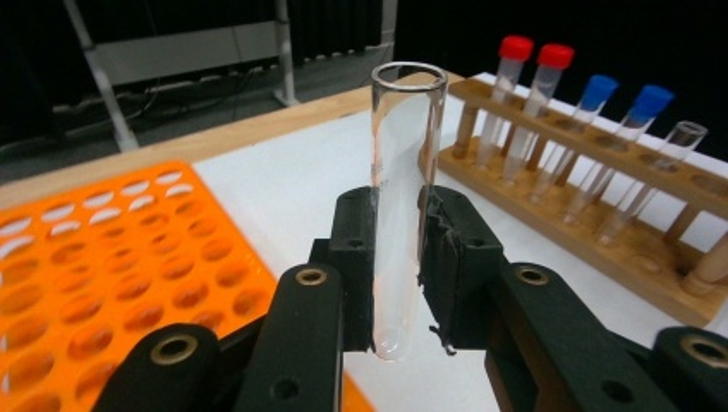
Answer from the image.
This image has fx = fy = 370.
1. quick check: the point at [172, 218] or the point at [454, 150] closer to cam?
the point at [172, 218]
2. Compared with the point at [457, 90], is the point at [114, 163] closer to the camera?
no
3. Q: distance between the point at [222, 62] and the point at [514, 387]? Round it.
179 centimeters
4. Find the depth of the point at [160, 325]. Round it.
17 centimeters
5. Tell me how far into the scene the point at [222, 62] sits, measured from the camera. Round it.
161 centimeters
